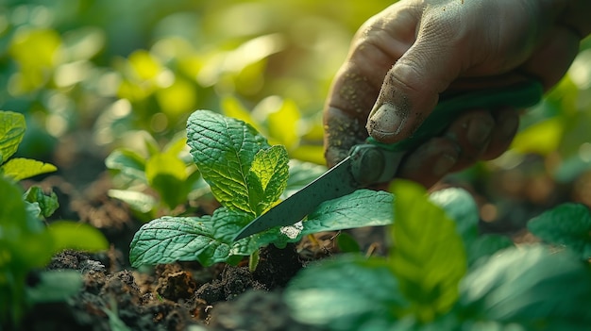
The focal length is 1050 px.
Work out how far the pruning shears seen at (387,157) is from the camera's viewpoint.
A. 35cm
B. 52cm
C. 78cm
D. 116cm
B. 52cm
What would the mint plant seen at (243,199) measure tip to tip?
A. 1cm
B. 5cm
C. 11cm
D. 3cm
C. 11cm
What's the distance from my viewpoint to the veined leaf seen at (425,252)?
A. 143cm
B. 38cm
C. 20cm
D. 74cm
B. 38cm
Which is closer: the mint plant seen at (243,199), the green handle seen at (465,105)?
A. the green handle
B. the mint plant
B. the mint plant
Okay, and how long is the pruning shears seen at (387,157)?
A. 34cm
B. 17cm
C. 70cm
B. 17cm
